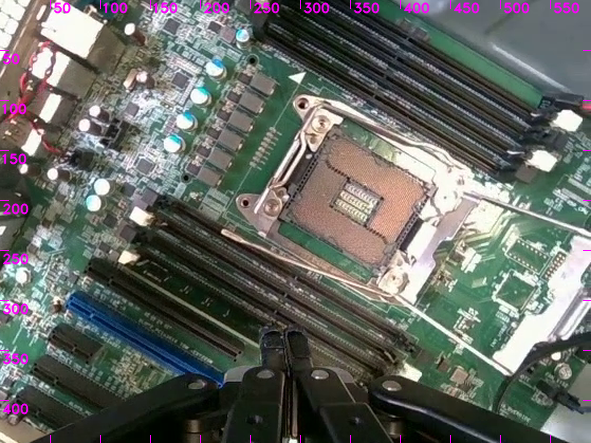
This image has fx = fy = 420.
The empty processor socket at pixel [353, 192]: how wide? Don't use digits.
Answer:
fifty-seven millimetres
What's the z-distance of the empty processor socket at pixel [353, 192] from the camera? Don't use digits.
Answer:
two hundred five millimetres
